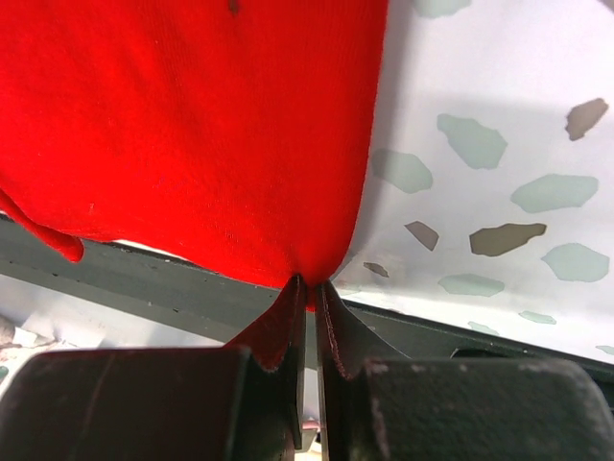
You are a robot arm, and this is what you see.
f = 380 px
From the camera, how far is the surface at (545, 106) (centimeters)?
6.4 centimeters
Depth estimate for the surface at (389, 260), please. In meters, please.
0.123 meters
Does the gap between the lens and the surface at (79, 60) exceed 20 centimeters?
no
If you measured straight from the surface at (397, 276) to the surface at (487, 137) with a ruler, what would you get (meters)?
0.065 meters
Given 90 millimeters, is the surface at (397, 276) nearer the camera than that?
no
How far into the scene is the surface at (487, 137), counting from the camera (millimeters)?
73 millimeters
